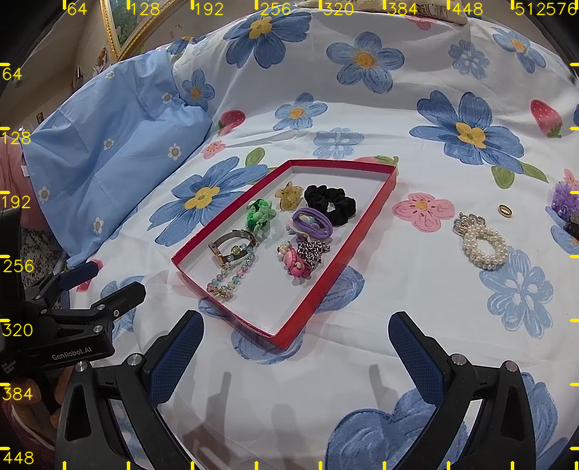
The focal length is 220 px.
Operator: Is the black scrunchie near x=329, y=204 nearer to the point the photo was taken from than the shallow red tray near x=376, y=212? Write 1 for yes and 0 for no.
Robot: 0
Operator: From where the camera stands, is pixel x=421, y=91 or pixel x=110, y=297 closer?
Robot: pixel x=110, y=297
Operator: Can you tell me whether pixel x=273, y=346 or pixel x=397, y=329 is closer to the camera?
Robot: pixel x=397, y=329
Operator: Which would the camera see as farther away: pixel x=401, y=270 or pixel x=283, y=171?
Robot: pixel x=283, y=171
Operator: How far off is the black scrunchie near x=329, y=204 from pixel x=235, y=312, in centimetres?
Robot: 18.5 cm
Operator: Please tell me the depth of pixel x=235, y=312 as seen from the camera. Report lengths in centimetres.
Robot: 22.0 cm
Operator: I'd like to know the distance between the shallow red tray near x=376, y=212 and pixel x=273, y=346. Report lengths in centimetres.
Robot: 19.3 cm
